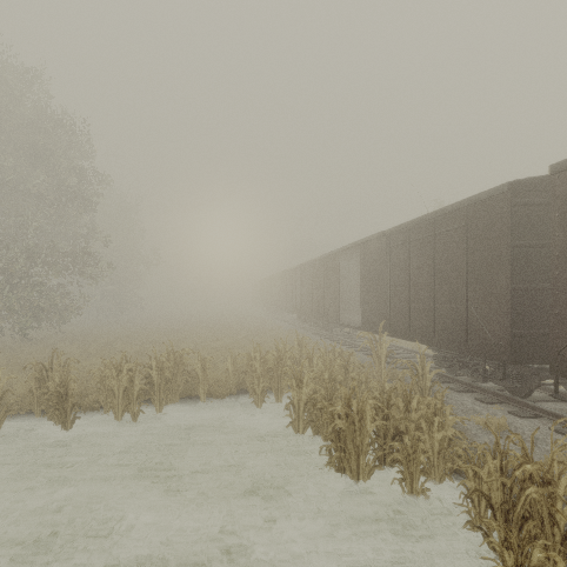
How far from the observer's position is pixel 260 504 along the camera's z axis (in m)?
6.40

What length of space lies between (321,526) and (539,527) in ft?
9.69

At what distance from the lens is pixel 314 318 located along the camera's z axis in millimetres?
23111

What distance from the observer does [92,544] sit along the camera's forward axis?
521 centimetres

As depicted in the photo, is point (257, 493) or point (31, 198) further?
point (31, 198)

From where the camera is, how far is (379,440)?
22.1 feet

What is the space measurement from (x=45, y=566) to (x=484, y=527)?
6.17 metres

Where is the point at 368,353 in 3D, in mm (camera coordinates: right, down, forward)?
(3570, 3070, 16373)

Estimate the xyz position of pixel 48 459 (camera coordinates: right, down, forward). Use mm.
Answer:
(-5170, 3883, 7631)

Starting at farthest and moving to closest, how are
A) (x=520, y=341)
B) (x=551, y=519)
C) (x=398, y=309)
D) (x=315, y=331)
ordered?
(x=315, y=331), (x=398, y=309), (x=520, y=341), (x=551, y=519)

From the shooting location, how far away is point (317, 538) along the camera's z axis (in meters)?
5.55

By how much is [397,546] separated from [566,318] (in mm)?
4666

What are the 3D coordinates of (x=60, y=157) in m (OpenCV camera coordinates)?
(-12.81, -7.16, 20.87)

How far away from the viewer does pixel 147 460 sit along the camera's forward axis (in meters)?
7.81

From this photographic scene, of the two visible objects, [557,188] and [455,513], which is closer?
[455,513]

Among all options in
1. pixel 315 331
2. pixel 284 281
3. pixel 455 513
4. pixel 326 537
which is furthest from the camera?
pixel 284 281

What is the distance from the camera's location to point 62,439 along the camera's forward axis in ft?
28.2

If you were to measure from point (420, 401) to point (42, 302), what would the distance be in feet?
76.2

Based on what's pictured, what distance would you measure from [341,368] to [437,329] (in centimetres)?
276

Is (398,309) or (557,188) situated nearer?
(557,188)

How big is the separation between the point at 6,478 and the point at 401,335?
36.2 feet

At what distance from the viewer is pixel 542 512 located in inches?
169

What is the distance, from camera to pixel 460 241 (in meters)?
9.58
